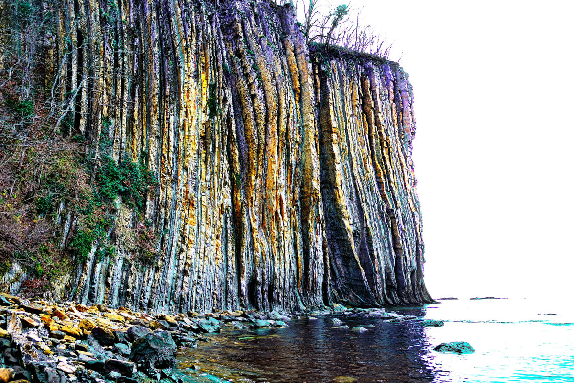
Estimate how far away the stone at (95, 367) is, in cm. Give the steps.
Endpoints: (84, 363), (105, 368)
Real size ≈ 31.2 cm
Apparent size = √((105 − 84)² + (368 − 363)²) = 22 px
Focal length ≈ 350 px
Distance from the camera = focal length × real size ÷ apparent size = 350 × 31.2 ÷ 22 = 496.4 cm
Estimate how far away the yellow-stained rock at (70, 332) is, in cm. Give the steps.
Endpoints: (60, 326), (81, 334)
Real size ≈ 40.7 cm
Apparent size = √((81 − 60)² + (334 − 326)²) = 22 px
Distance from the camera = focal length × real size ÷ apparent size = 350 × 40.7 ÷ 22 = 647.5 cm
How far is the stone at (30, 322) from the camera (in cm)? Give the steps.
Endpoints: (20, 320), (38, 323)
Real size ≈ 31.6 cm
Apparent size = √((38 − 20)² + (323 − 320)²) = 18 px
Distance from the camera = focal length × real size ÷ apparent size = 350 × 31.6 ÷ 18 = 614.4 cm
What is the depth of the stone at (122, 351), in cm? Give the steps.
Endpoints: (112, 346), (130, 353)
Real size ≈ 36.3 cm
Apparent size = √((130 − 112)² + (353 − 346)²) = 19 px
Distance from the camera = focal length × real size ÷ apparent size = 350 × 36.3 ÷ 19 = 668.7 cm
